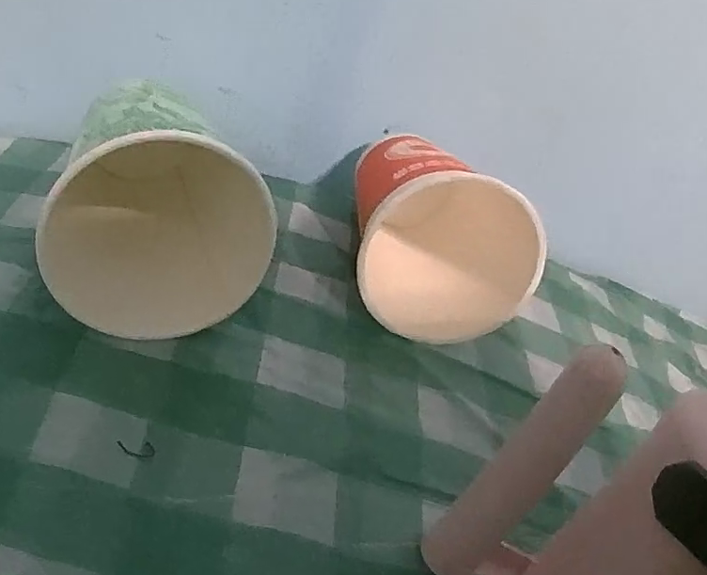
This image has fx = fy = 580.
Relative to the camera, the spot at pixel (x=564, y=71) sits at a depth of 332 mm.
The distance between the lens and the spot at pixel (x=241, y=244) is 221 mm.
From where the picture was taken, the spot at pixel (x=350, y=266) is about 307 mm away.
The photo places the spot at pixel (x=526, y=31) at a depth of 316 mm.
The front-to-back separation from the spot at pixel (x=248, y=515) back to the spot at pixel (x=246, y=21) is 125 mm.
